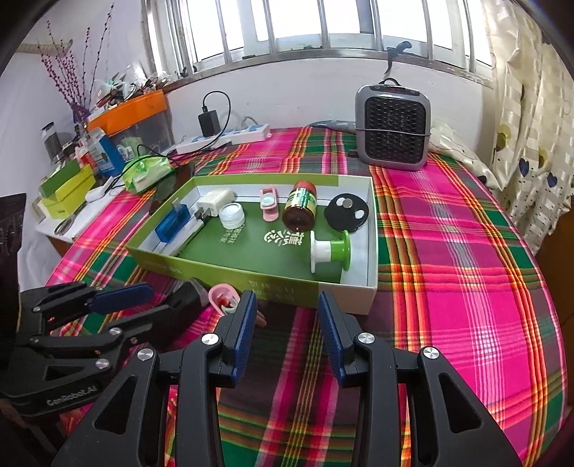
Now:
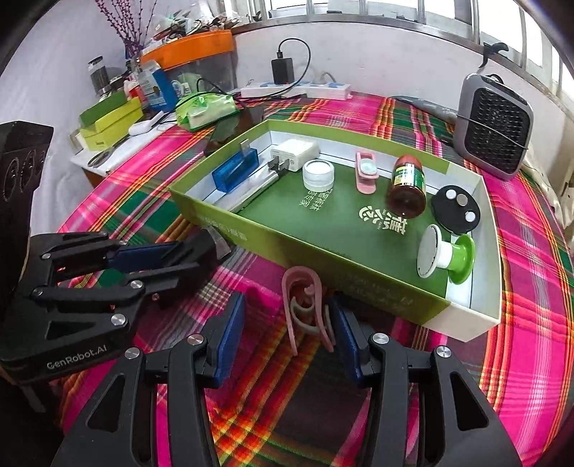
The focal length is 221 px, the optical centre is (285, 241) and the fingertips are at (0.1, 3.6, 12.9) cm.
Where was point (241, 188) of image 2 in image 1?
[177, 237]
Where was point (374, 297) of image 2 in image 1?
[278, 295]
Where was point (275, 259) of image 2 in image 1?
[205, 283]
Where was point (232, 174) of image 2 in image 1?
[170, 228]
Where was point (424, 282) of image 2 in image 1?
[317, 276]
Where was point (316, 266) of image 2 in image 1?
[232, 282]
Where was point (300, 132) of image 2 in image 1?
[220, 182]
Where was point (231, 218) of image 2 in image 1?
[172, 260]
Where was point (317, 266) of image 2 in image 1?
[233, 282]
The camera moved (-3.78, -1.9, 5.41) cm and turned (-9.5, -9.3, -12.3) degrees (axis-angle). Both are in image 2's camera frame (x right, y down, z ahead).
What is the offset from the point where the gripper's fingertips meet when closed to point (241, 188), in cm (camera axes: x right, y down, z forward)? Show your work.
In image 1: (177, 237)
Lens distortion: too large to triangulate
Depth ≈ 18.7 cm
Right of the camera ≈ -3.9 cm
Down from the camera ≈ -4.6 cm
From the fingertips = (right, down, depth) - fingertips = (-3.9, -4.6, 18.7) - (0.1, 3.6, 12.9) = (-4.0, -8.2, 5.8) cm
Between the fingers? no
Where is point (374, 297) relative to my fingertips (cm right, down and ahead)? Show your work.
In image 1: (278, 295)
Lens distortion: too large to triangulate
Depth ≈ 11.1 cm
Right of the camera ≈ 4.9 cm
Down from the camera ≈ 3.1 cm
From the fingertips = (right, down, depth) - fingertips = (4.9, 3.1, 11.1) - (0.1, 3.6, 12.9) = (4.8, -0.5, -1.8) cm
Between the fingers? maybe
